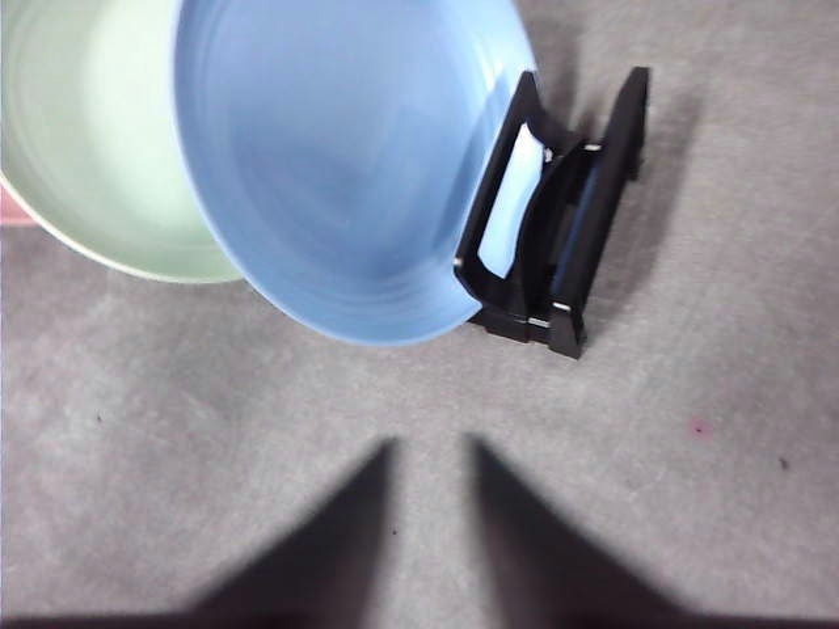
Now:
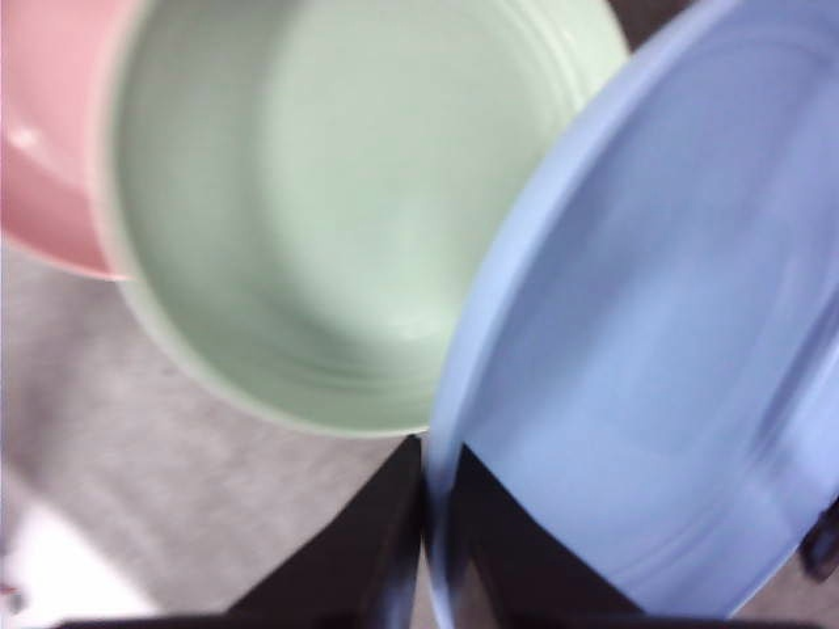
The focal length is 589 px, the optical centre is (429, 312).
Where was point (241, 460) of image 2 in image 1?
[55, 412]
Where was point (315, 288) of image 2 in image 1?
[117, 170]
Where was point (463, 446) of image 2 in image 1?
on the gripper
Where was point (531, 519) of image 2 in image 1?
on the gripper
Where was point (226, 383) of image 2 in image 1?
[33, 206]
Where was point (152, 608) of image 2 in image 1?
out of view
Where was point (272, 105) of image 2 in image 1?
[90, 36]
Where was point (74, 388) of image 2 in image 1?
out of view
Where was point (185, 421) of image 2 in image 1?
[3, 393]
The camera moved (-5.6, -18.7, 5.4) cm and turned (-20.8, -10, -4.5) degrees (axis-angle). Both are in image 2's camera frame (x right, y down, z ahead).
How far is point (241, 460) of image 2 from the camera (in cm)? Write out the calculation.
Match in image 1: (55, 412)
Lens distortion: small
With the camera's turn undone = (55, 412) rotated by (20.8, 10, 4.5) degrees = (185, 172)
Parallax in y = 172 - 460 = -288 px
Pixels from centre = 172 - 312 = -140 px
Depth = (focal length * move down - pixels from centre * move ahead) / parallax = (589 * (-18.7) - (-140) * 5.4) / (-288) = (-11014.3 - (-756)) / (-288) = -10258.3 / (-288) = 35.6 cm
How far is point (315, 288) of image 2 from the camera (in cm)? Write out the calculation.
Match in image 1: (117, 170)
Lens distortion: small
With the camera's turn undone = (117, 170) rotated by (20.8, 10, 4.5) degrees = (220, -92)
Parallax in y = -92 - 288 = -380 px
Pixels from centre = -92 - 312 = -404 px
Depth = (focal length * move down - pixels from centre * move ahead) / parallax = (589 * (-18.7) - (-404) * 5.4) / (-380) = (-11014.3 - (-2181.6)) / (-380) = -8832.7 / (-380) = 23.2 cm
